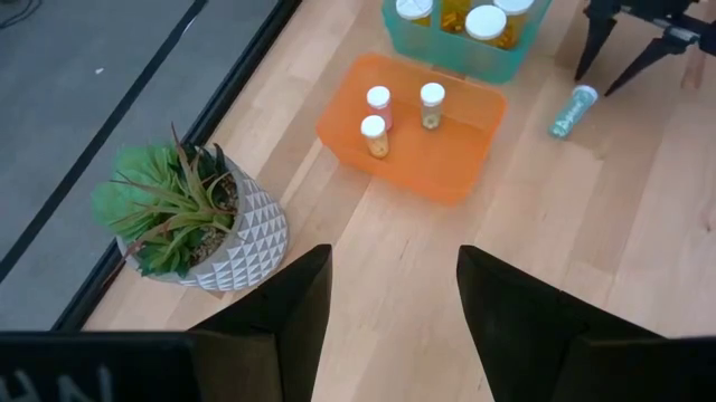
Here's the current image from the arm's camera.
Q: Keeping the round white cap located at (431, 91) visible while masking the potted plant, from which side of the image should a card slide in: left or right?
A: left
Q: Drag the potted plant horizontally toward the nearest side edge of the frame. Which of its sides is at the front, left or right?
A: left
